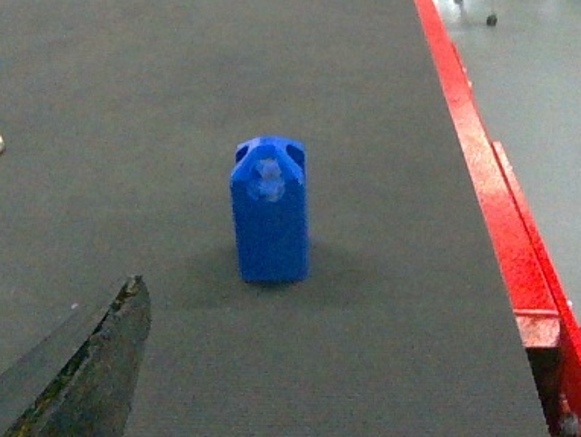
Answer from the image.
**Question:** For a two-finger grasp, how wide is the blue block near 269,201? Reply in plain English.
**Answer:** The real-world width of the blue block near 269,201 is close to 4.5 cm.

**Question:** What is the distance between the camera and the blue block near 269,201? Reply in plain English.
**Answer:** From where the picture was taken, the blue block near 269,201 is about 37.8 cm away.

